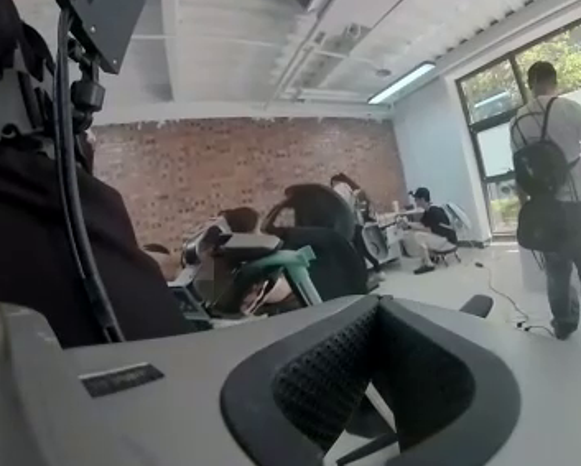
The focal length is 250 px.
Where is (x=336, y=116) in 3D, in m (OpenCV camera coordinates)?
(0.970, -2.678, 5.246)

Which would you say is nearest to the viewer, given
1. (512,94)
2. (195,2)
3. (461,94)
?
(195,2)

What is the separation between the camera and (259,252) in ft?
1.46

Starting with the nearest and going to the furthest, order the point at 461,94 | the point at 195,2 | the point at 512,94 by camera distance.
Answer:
the point at 195,2 < the point at 512,94 < the point at 461,94

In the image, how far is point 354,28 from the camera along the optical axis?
2359 mm

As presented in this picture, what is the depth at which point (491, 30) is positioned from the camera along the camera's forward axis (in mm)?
2397

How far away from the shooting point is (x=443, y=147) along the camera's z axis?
453.5cm

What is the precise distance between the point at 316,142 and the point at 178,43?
3.29 metres

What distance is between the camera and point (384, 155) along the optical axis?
570.7cm

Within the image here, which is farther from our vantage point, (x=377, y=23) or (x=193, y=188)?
(x=193, y=188)

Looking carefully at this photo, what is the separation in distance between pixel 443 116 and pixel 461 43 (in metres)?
1.66

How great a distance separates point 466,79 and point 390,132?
2413 mm

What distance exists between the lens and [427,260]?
171.38 inches

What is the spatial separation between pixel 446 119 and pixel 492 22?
227.6cm

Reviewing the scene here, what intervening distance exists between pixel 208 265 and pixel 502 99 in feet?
18.34

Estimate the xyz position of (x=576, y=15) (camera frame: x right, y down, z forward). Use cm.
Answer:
(435.2, -322.3, 114.2)

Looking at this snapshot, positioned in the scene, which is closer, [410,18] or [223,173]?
[410,18]

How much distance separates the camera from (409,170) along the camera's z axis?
5.72 m

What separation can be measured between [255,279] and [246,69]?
175.91 inches

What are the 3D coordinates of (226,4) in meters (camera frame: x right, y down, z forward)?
(-0.999, -2.631, 2.286)

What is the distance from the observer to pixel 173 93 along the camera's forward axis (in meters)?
3.93

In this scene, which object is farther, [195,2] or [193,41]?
[193,41]

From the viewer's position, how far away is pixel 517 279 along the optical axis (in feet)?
8.49
